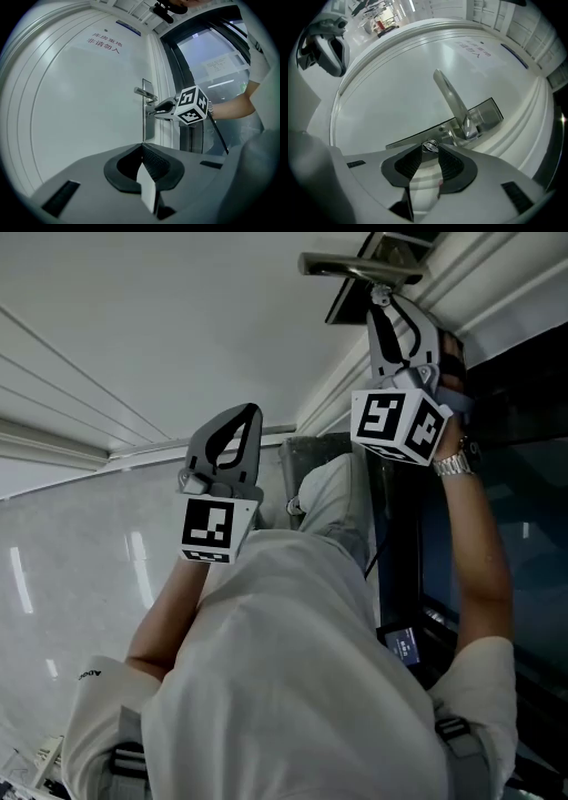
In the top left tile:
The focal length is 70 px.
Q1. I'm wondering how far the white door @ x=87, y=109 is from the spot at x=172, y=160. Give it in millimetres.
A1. Somewhere around 243 millimeters.

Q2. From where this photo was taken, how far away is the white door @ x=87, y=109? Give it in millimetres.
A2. Around 179 millimeters.

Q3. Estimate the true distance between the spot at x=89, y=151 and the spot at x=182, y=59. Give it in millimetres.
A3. I get 1137 millimeters.

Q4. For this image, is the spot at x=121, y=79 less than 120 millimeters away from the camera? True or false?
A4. false

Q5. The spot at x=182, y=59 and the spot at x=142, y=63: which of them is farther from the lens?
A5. The spot at x=182, y=59, by depth.

